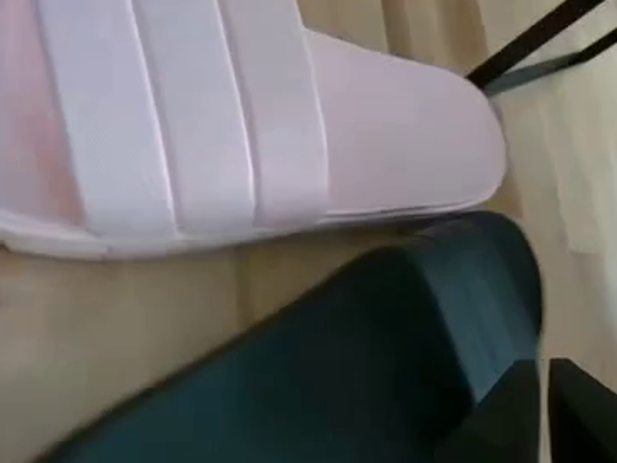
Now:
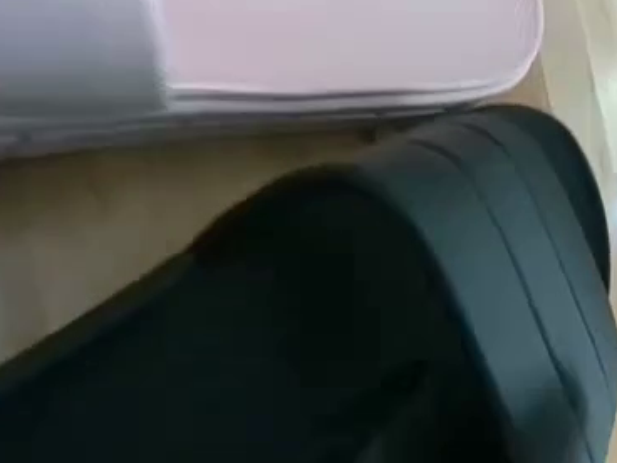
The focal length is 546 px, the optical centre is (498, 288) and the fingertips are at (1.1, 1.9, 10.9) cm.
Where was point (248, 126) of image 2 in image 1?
[343, 228]
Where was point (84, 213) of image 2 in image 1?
[267, 267]
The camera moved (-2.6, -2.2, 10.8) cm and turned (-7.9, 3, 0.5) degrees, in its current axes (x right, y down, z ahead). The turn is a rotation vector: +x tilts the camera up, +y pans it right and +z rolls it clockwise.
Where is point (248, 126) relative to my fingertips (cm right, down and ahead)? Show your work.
In image 1: (343, 228)
Lens distortion: small
Corrected for the turn = (343, 228) rotated by (7.9, -3, -0.5) degrees = (306, 150)
Parallax in x = 306 − 248 = 58 px
Pixels from centre = 306 − 498 = -192 px
Depth = (focal length × move right − pixels from centre × move ahead) ÷ parallax = (546 × (-2.6) − (-192) × 10.8) ÷ 58 = (-1419.6 − (-2073.6)) ÷ 58 = 654 ÷ 58 = 11.3 cm
Right of the camera = (x − centre x) × depth ÷ focal length = (248 − 498) × 11.3 ÷ 546 = -5.2 cm
Down from the camera = (y − centre y) × depth ÷ focal length = (126 − 288) × 11.3 ÷ 546 = -3.4 cm
Offset = (right, down, depth) − fingertips = (-5.2, -3.4, 11.3) − (1.1, 1.9, 10.9) = (-6.3, -5.3, 0.4) cm
Is that point where the fingertips would close? no
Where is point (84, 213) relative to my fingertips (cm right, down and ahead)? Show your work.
In image 1: (267, 267)
Lens distortion: small
Corrected for the turn = (267, 267) rotated by (7.9, -3, -0.5) degrees = (228, 191)
Parallax in x = 228 − 84 = 144 px
Pixels from centre = 228 − 498 = -270 px
Depth = (focal length × move right − pixels from centre × move ahead) ÷ parallax = (546 × (-2.6) − (-270) × 10.8) ÷ 144 = (-1419.6 − (-2916)) ÷ 144 = 1496.4 ÷ 144 = 10.4 cm
Right of the camera = (x − centre x) × depth ÷ focal length = (84 − 498) × 10.4 ÷ 546 = -7.9 cm
Down from the camera = (y − centre y) × depth ÷ focal length = (213 − 288) × 10.4 ÷ 546 = -1.4 cm
Offset = (right, down, depth) − fingertips = (-7.9, -1.4, 10.4) − (1.1, 1.9, 10.9) = (-9.0, -3.3, -0.5) cm
Is that point where the fingertips would close? no
